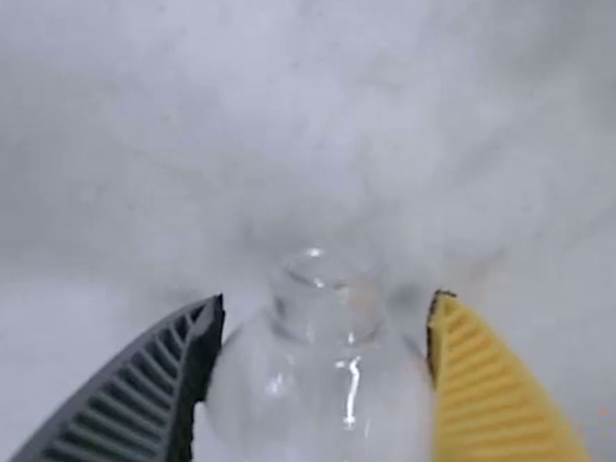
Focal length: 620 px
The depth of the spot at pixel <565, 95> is 0.112 m.
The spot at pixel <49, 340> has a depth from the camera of 0.134 m.
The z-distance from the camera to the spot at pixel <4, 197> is 0.118 m.
